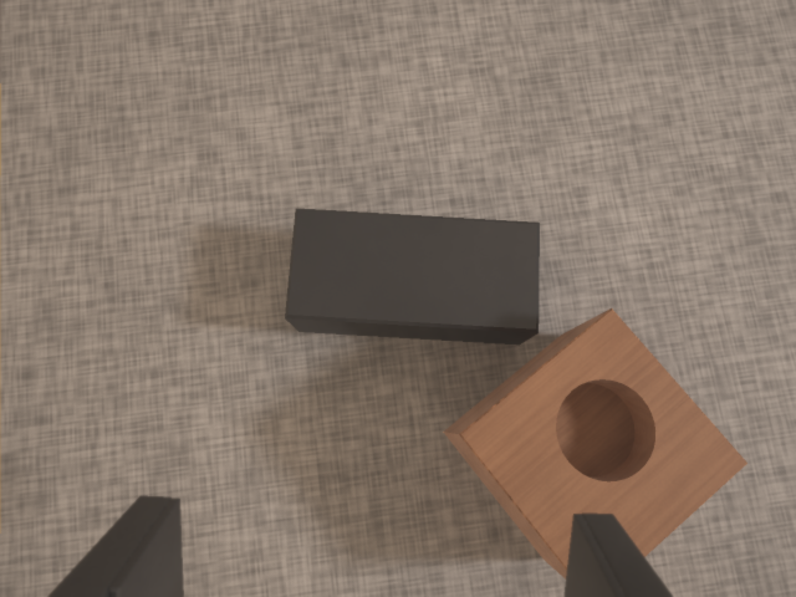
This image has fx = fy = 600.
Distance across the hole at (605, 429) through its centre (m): 0.031
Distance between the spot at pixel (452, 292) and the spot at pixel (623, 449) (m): 0.078
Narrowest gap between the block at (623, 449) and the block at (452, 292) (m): 0.008
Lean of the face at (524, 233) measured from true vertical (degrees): 90
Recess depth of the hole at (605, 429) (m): 0.016
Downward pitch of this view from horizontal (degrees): 78
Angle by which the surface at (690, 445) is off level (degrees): 0
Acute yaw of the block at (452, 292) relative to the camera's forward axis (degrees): 89
